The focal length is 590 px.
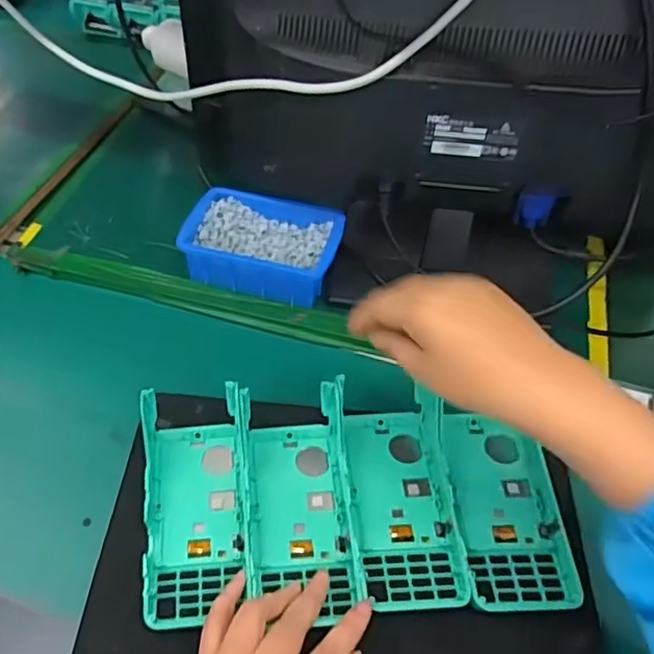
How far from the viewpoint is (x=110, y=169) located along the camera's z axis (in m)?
0.70

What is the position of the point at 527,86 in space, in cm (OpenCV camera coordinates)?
(15.3, -18.6, 48.1)

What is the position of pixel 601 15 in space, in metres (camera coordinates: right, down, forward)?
(0.196, -0.226, 0.458)

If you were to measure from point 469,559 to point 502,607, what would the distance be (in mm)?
36

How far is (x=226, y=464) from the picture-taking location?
0.47 meters

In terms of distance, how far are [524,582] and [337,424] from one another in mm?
171

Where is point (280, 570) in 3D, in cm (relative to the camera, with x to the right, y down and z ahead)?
(-3.5, 17.5, 41.9)

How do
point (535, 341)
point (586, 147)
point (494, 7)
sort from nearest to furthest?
point (535, 341) < point (494, 7) < point (586, 147)

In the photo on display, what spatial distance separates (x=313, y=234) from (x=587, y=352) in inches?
10.82

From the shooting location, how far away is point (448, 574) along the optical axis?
1.395 ft

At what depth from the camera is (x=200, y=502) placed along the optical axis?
1.458 ft

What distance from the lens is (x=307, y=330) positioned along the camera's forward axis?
1.896 feet

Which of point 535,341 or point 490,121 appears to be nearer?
point 535,341

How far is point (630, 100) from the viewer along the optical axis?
47.7 cm

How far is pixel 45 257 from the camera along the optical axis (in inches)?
23.60

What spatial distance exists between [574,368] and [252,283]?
1.060 feet

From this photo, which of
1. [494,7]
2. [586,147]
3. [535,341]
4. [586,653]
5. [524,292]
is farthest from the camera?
[524,292]

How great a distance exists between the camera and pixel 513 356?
33.5 cm

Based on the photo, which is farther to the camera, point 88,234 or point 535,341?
point 88,234

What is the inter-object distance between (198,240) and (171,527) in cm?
27.5

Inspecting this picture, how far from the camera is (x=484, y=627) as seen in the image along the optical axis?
0.40 meters

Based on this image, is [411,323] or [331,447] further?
[331,447]

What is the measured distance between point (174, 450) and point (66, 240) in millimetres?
293
